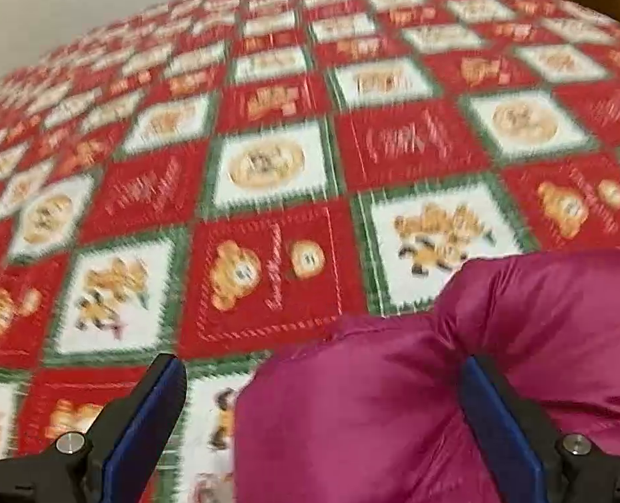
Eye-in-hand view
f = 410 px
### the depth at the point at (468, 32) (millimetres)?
434 mm

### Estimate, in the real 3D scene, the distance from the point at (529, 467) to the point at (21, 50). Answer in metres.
2.204 m

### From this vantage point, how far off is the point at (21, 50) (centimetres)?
141.9 cm

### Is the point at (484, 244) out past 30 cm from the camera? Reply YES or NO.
NO

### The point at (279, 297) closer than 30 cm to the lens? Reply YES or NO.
YES

